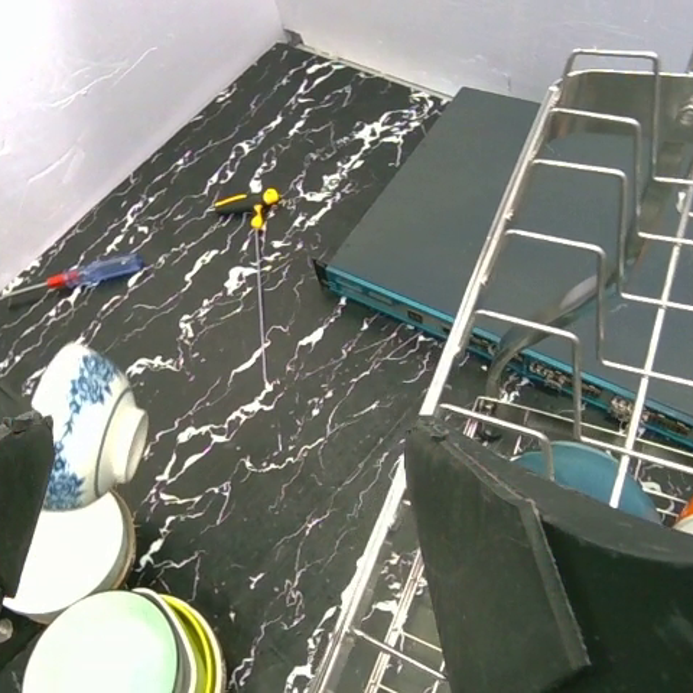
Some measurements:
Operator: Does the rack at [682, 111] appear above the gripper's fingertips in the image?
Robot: Yes.
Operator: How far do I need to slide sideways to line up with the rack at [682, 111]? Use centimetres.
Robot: Something like 16.5 cm right.
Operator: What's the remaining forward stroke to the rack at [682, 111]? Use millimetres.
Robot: Close to 128 mm.
